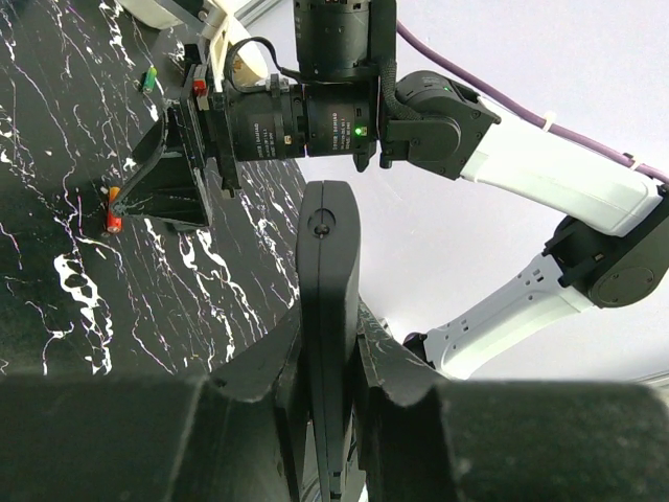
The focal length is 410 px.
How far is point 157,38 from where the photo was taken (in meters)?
0.55

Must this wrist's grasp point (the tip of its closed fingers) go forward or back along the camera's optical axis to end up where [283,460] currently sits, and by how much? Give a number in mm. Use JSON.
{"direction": "back", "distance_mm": 71}

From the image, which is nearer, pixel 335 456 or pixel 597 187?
pixel 335 456

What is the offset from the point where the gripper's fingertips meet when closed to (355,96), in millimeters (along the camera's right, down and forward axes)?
(17, -136, 151)

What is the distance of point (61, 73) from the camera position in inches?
14.45

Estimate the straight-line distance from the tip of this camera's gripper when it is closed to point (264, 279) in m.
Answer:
0.39

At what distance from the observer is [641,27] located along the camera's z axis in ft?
2.23

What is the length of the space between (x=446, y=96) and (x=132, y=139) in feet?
1.03

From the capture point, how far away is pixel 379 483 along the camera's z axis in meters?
0.07

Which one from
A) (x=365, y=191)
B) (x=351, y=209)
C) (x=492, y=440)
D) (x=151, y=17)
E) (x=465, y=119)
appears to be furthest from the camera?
(x=365, y=191)

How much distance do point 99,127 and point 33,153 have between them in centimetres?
8.6

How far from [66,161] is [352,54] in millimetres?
247

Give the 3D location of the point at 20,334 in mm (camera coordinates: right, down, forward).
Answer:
(-194, 49, 247)

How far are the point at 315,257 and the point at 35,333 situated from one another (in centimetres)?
25.8

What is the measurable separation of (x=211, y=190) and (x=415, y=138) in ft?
0.99

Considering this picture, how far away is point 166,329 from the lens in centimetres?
35.0

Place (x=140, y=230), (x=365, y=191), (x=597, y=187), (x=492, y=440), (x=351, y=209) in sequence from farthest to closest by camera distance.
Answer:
(x=365, y=191) → (x=140, y=230) → (x=597, y=187) → (x=351, y=209) → (x=492, y=440)

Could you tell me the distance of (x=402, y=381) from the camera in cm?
7.7

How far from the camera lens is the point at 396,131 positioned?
0.949 ft

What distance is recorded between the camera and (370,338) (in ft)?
0.34

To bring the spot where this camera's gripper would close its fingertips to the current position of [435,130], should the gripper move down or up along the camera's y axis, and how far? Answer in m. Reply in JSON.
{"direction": "up", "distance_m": 0.108}

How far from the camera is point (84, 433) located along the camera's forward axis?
0.102 ft

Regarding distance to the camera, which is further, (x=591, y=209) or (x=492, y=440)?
(x=591, y=209)

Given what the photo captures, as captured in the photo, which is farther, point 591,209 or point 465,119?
point 591,209

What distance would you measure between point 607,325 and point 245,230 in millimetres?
706

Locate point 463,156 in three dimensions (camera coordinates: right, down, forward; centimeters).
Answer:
(9.8, -7.6, 31.3)

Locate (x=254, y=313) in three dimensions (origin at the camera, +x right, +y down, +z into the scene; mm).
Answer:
(-95, 68, 476)
